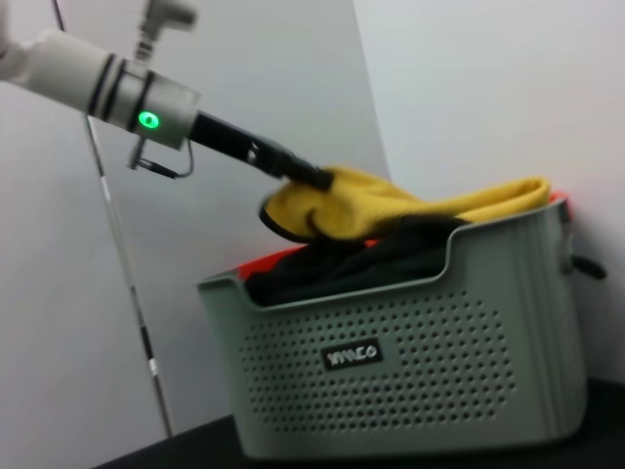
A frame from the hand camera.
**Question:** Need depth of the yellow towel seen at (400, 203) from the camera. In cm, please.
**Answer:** 54.9cm

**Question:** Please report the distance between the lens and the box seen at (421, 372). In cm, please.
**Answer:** 50.2cm

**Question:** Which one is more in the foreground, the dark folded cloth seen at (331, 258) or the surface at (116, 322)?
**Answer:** The dark folded cloth seen at (331, 258)

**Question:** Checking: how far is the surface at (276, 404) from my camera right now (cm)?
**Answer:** 56.2cm

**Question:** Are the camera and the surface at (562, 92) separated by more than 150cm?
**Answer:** No

